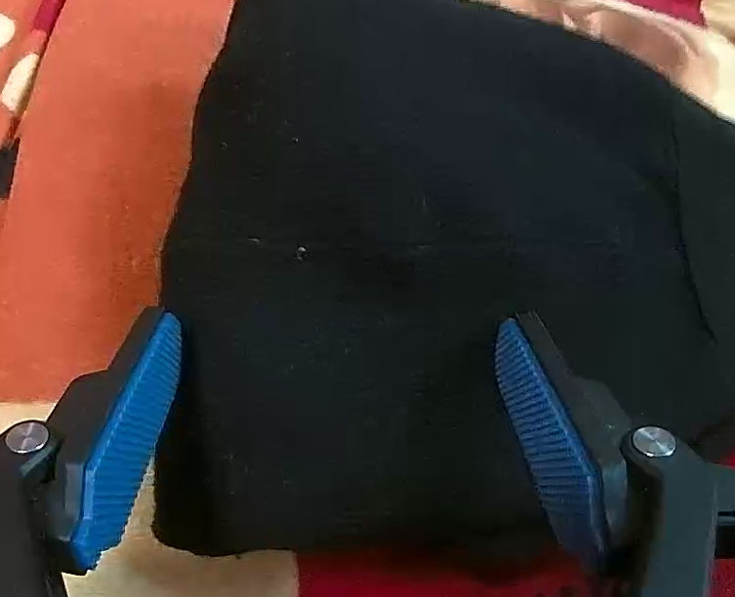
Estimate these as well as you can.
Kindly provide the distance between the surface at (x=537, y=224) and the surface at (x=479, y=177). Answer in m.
0.019 m
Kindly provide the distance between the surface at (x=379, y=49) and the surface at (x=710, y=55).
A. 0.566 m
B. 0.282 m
B
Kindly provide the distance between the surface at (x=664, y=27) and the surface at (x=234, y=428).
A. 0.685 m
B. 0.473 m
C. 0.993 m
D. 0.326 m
D
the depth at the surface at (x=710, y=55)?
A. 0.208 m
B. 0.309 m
B
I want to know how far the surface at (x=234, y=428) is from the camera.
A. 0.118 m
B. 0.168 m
A
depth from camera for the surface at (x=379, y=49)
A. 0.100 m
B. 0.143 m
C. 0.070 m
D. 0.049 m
B
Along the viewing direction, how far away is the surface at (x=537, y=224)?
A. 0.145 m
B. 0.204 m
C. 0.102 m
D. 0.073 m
A
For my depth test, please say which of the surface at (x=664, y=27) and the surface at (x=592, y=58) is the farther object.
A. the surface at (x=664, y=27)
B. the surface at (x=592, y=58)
A
